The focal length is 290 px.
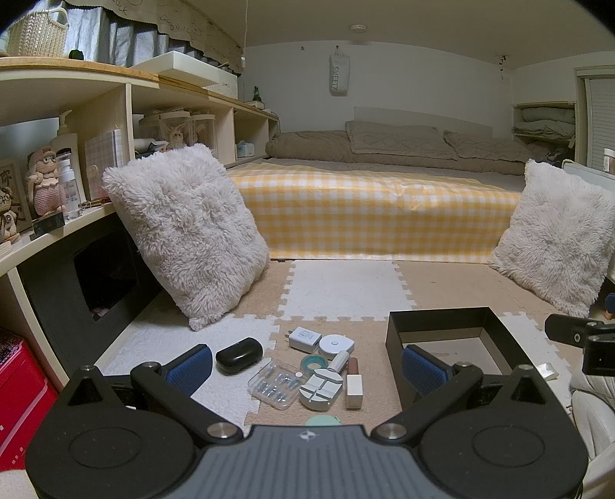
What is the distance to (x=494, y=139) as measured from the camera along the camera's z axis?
1.686 meters

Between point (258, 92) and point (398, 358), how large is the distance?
7.092 ft

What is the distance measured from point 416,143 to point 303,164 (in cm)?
79.8

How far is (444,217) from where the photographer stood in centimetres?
71.1

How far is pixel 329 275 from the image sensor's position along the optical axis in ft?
2.416

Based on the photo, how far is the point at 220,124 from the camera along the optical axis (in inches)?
40.61

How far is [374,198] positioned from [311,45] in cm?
180.3

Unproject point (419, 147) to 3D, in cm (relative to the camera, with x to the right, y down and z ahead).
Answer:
(75.4, -88.5, 165.8)

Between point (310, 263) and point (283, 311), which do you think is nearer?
point (283, 311)

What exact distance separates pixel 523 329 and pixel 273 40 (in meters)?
2.318

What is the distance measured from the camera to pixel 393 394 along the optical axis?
38.5 centimetres

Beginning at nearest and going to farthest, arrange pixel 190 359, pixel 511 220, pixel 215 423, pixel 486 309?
pixel 215 423
pixel 190 359
pixel 486 309
pixel 511 220

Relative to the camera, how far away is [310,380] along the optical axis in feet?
1.304

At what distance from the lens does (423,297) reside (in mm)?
621

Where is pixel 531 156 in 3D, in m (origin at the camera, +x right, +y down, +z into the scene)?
(1.752, -0.963, 1.558)

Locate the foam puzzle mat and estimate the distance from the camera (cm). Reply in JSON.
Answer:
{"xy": [345, 292], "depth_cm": 65.7}

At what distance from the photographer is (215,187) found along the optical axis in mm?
594
